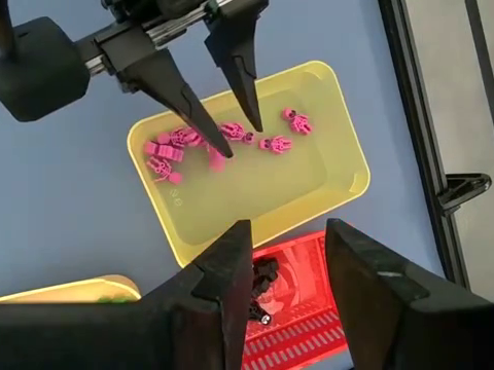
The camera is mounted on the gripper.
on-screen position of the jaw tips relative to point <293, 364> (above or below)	Above.
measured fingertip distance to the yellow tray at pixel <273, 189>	23.7 centimetres.
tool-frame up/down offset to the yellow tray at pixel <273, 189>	7.1 centimetres down.
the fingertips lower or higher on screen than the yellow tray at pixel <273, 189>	Lower.
